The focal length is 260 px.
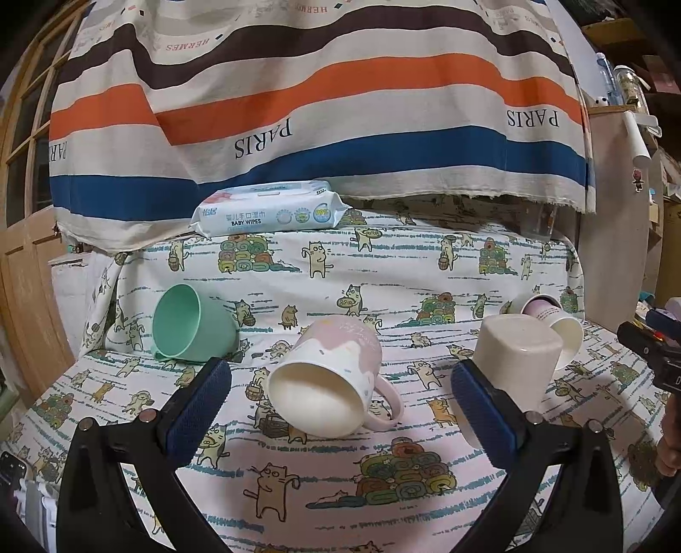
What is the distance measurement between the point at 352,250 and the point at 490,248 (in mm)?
241

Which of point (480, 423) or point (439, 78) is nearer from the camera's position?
point (480, 423)

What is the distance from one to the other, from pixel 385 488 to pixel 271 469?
0.286ft

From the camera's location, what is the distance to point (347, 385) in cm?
17.3

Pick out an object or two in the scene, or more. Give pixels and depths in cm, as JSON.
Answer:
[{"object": "cat cloth", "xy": [324, 481], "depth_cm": 15.3}]

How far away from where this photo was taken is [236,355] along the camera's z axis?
31.9cm

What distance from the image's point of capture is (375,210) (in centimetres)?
48.1

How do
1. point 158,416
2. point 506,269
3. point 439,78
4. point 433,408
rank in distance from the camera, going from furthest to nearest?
point 506,269
point 439,78
point 433,408
point 158,416

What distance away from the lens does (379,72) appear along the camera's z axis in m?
0.311

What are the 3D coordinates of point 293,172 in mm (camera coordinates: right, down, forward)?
(-76, -186, 402)

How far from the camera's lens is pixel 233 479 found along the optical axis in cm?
14.3

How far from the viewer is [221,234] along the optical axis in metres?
0.326

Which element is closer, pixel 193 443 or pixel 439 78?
pixel 193 443

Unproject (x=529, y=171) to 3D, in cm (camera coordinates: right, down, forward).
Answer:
(36.4, -21.5, 36.9)

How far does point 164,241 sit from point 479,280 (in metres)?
0.499

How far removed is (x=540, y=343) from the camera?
0.143 m

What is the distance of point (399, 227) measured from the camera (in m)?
0.406

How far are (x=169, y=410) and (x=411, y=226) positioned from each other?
1.422 ft
